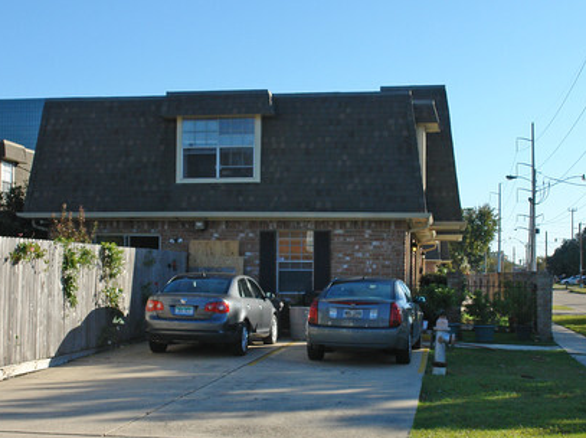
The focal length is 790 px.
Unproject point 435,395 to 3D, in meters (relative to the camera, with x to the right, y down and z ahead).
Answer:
(1.82, 2.26, 10.12)

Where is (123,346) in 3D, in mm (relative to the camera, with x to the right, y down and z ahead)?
(-3310, 2481, 15133)

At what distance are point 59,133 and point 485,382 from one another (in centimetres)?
1463

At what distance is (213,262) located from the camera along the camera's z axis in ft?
66.5

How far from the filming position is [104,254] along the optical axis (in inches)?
564

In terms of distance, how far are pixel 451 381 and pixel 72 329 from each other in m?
6.22

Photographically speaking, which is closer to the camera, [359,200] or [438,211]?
[359,200]

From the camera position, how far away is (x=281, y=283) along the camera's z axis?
20.1m

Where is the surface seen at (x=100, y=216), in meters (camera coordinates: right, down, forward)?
(-5.01, -0.05, 20.26)

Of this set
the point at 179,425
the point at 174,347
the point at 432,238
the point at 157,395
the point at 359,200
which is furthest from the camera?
the point at 432,238

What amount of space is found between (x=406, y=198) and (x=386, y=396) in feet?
31.9

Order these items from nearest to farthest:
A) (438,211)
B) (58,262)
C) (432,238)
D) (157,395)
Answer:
(157,395), (58,262), (438,211), (432,238)

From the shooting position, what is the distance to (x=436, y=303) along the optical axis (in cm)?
1734

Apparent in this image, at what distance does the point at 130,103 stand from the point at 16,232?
15.6 ft

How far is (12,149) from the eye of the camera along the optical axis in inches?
1060

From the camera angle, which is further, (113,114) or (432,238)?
(432,238)

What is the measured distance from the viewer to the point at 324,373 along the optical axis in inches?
469

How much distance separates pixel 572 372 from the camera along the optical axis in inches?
499

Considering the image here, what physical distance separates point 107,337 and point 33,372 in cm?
294

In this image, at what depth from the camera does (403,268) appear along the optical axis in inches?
779

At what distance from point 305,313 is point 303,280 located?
9.15ft

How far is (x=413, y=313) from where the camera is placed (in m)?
13.9

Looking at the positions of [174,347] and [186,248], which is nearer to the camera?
[174,347]
